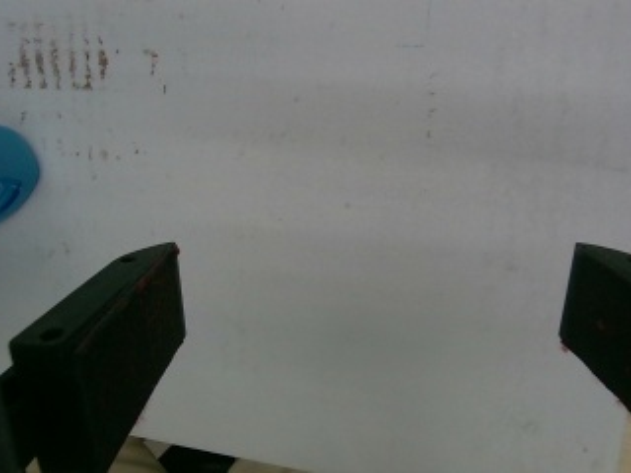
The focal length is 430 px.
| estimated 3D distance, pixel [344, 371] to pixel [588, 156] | 18.8 centimeters. |
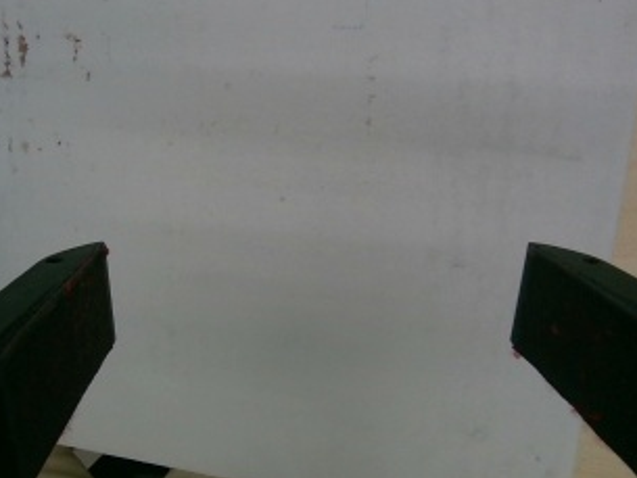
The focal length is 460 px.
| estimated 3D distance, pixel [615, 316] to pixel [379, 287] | 18.3 centimeters. |
